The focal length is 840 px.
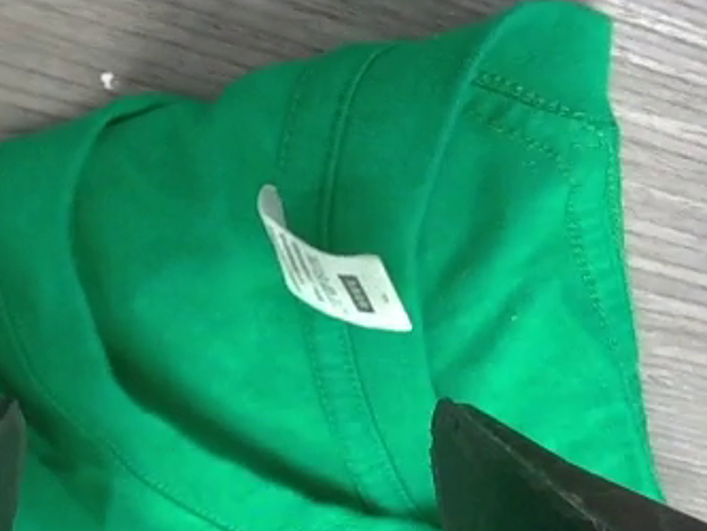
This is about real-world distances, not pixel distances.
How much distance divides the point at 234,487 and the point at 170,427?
25 mm

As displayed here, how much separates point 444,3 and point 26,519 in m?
0.126

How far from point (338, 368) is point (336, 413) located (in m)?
0.013

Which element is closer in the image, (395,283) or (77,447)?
(395,283)

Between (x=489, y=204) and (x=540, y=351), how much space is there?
40 mm

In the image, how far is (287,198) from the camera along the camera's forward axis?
0.154 m

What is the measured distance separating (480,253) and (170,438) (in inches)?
3.04

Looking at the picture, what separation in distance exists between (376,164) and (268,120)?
0.021 metres

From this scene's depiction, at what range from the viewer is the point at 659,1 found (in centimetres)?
17.0

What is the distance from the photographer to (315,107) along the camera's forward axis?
14.7 centimetres

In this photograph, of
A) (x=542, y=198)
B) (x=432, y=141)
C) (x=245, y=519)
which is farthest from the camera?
(x=245, y=519)

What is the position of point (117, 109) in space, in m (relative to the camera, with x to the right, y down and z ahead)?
(-0.044, -0.029, 0.152)

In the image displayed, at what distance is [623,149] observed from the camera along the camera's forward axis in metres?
0.183

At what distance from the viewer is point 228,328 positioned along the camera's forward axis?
0.175 metres

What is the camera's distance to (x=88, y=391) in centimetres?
16.7

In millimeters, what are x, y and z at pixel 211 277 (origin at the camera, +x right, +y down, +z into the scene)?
(-29, 2, 167)

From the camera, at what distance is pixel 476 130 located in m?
0.167

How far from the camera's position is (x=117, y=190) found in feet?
0.505

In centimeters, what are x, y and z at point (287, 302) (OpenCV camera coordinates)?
(-1.4, 0.8, 17.8)

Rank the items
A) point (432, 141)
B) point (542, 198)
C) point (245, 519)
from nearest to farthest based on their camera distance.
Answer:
point (432, 141) < point (542, 198) < point (245, 519)

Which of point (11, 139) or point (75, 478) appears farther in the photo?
point (75, 478)

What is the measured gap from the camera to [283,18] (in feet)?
0.524

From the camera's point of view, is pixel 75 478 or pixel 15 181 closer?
pixel 15 181
